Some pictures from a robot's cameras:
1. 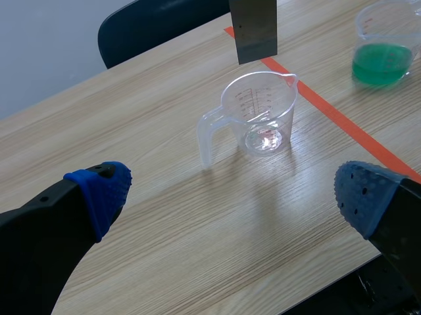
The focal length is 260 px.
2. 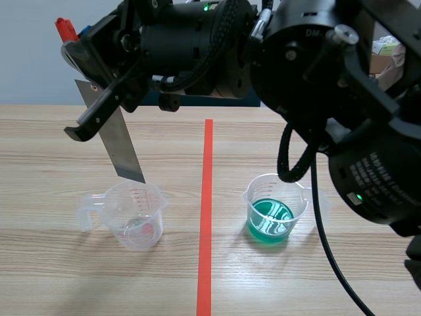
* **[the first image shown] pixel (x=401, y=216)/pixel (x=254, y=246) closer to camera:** pixel (x=401, y=216)
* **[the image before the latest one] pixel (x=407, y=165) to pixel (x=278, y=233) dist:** 17.6 centimetres
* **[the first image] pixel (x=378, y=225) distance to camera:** 8.8 centimetres
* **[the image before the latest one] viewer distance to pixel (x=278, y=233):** 29.6 centimetres
